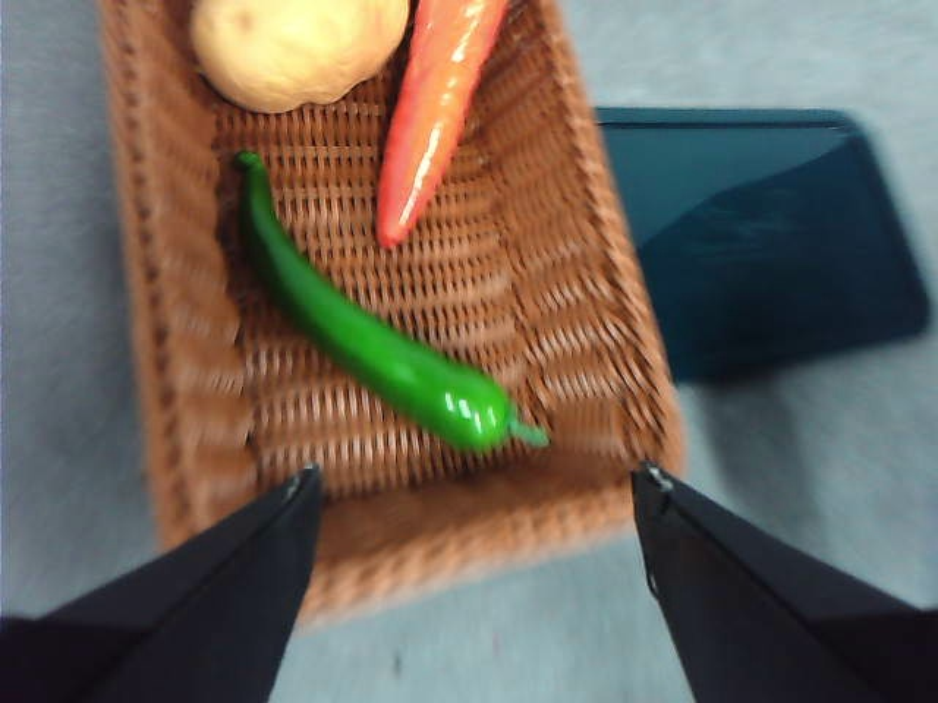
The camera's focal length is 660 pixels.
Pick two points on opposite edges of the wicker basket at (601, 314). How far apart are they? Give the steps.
Real size ≈ 19.9 cm
Edges: (134, 317), (637, 265)
Apparent size = √((637 - 134)² + (317 - 265)²) = 506 px
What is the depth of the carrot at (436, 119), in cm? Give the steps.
Real size ≈ 3.2 cm
Edges: (395, 105), (463, 129)
Apparent size = √((463 - 395)² + (129 - 105)²) = 72 px
Distance = focal length × real size / apparent size = 660 × 3.2 / 72 = 29.3 cm
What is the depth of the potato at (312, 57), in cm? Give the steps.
Real size ≈ 8.1 cm
Edges: (197, 57), (390, 57)
Apparent size = 390 - 197 = 193 px
Distance = focal length × real size / apparent size = 660 × 8.1 / 193 = 27.7 cm
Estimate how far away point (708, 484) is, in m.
0.348
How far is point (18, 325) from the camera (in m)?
0.261
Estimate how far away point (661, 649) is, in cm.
31.6
